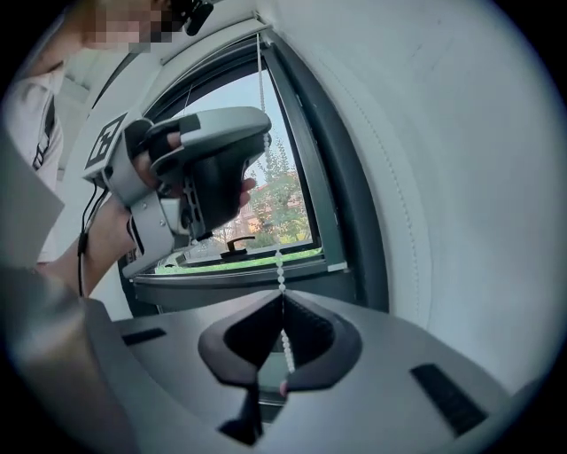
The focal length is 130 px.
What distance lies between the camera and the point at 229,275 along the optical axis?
9.53 inches

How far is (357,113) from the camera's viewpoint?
5.31 inches

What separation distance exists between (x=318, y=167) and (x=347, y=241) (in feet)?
0.45

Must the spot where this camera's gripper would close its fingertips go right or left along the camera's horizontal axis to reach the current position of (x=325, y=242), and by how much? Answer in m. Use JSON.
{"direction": "right", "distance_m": 0.074}

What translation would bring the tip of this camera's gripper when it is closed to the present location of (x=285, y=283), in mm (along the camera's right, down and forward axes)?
(10, 55, 125)

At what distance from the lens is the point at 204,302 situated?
0.855 ft

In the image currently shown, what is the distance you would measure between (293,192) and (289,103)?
26.4cm

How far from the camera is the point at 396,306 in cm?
13.4

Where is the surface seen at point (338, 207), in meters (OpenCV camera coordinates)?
(0.092, -0.028, 0.213)

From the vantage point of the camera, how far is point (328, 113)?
18.4 cm

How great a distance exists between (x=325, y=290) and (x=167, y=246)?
0.24 m

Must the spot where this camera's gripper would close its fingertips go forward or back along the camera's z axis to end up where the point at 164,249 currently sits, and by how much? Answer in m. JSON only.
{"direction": "back", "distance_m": 0.021}

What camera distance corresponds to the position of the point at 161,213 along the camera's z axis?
0.281 feet

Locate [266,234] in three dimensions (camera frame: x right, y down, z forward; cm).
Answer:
(-6.4, 3.9, 48.4)

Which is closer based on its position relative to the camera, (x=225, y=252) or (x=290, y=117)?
(x=290, y=117)

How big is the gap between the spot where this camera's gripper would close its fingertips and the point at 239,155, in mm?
131

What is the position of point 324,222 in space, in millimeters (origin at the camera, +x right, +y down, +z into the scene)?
(66, -3, 212)

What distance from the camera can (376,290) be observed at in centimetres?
15.6

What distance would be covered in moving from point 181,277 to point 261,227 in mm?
301

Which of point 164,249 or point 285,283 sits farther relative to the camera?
point 285,283

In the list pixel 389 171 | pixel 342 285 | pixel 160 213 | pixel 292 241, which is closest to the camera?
pixel 160 213

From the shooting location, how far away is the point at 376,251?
160 millimetres

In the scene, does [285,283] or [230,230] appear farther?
[230,230]

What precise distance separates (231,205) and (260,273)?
0.14 m

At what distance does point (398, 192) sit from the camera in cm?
11.4

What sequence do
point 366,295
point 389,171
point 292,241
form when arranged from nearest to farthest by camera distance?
point 389,171
point 366,295
point 292,241

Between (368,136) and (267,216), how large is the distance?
393 mm
